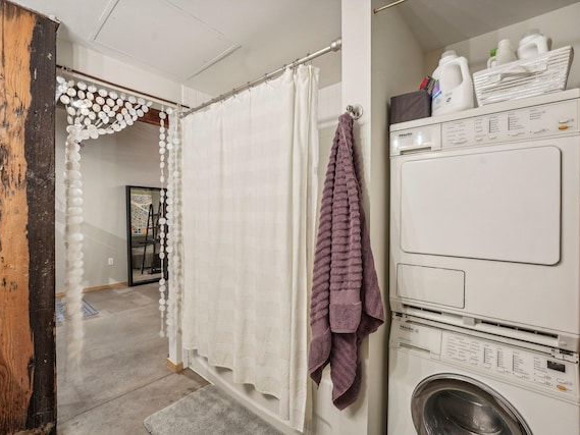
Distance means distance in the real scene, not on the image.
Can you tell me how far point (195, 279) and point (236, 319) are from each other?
0.51 meters

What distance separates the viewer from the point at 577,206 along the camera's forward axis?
93 cm

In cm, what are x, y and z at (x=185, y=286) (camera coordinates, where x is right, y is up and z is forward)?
(-79, -52, 201)

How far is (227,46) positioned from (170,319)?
2.05m

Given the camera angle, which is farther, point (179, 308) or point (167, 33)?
point (179, 308)

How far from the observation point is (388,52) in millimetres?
1349

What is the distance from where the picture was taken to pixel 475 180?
109 cm

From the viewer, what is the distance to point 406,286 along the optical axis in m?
1.25

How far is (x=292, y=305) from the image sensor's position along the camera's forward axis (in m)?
1.35

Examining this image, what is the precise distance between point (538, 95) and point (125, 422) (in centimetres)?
265

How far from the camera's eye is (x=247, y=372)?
160cm

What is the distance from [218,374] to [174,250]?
98 cm

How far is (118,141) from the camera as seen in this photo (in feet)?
14.2

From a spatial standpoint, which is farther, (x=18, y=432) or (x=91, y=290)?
(x=91, y=290)

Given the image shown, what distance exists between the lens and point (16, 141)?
1.33 m

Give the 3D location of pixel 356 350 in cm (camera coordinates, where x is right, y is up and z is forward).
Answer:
(28, -56, 114)

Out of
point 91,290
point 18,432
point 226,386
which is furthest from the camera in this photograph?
point 91,290

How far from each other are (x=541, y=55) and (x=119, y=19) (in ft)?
6.45

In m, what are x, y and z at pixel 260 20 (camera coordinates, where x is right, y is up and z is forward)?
(-0.16, 1.07, 1.47)

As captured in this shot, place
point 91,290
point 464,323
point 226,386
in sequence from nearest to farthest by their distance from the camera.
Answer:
point 464,323 → point 226,386 → point 91,290

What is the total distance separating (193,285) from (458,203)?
5.57 feet

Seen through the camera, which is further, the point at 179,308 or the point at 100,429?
the point at 179,308

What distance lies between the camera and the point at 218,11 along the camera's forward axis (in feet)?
4.61
